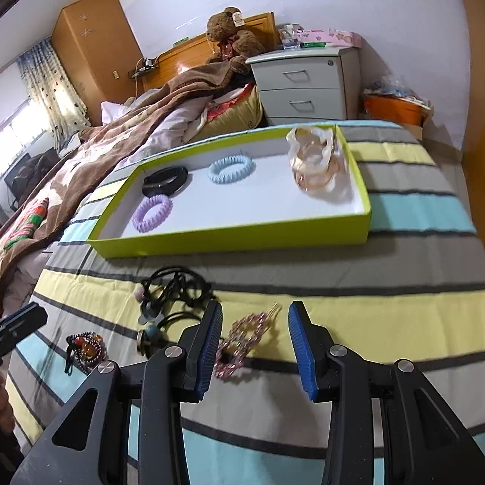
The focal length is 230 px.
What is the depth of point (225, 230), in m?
0.163
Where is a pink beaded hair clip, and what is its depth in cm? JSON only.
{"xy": [244, 340], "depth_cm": 13.7}
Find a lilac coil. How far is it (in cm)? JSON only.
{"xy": [153, 213], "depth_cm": 25.5}
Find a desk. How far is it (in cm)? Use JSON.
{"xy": [423, 328], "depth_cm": 11.0}
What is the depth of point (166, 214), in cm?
24.0
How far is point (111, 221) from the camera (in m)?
0.247
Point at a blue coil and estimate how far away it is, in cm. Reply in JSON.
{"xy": [231, 168], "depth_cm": 26.9}
